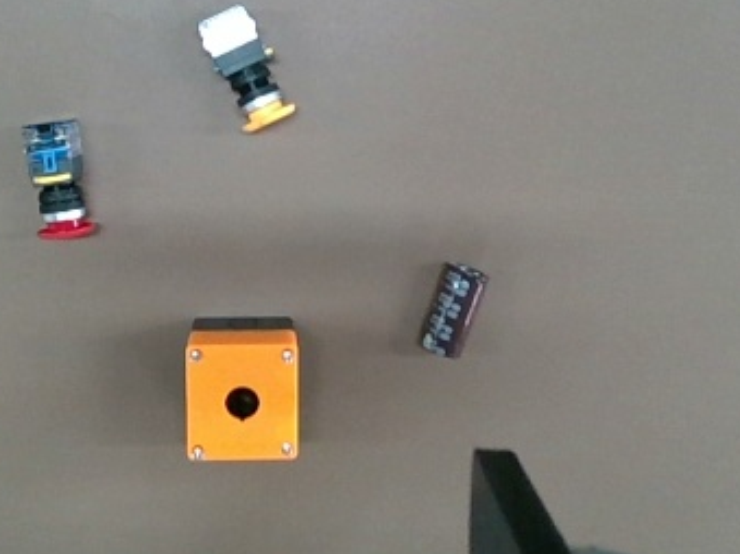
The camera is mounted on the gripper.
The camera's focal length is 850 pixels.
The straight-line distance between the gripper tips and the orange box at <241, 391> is 40.2cm.
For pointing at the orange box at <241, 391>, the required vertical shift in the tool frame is down.
